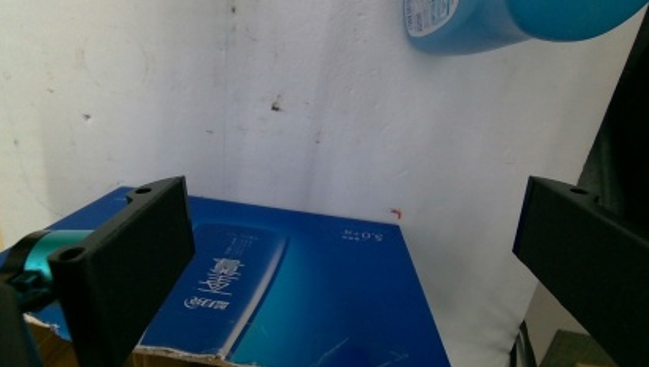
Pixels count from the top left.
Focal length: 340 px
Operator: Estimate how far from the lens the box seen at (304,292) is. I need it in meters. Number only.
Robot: 0.197
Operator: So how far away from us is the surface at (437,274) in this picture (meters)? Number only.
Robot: 0.316
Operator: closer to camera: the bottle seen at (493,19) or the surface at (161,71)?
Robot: bottle seen at (493,19)
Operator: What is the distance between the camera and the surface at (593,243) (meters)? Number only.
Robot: 0.073
